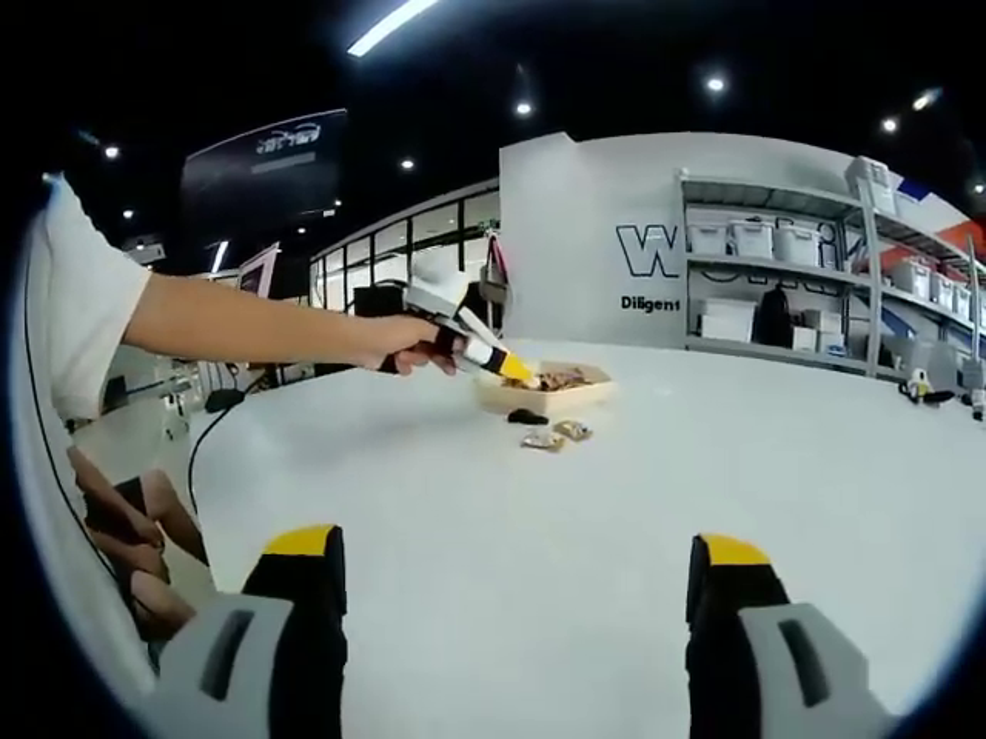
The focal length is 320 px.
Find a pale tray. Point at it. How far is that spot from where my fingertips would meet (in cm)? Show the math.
Where the fingertips would meet: pixel (538, 521), depth ~ 12.8 cm
Pale tray: pixel (498, 399), depth ~ 43.0 cm
Forward = object depth - fingertip depth = 43.0 - 12.8 = 30.2 cm
Right of the fingertips ~ -2.8 cm
Down from the fingertips ~ -4.1 cm
Total distance = sqrt(forward**2 + right**2 + down**2) = sqrt(30.2**2 + (-2.8)**2 + (-4.1)**2) = 30.6 cm
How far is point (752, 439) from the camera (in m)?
0.295
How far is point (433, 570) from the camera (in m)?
0.159
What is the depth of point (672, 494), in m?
0.220
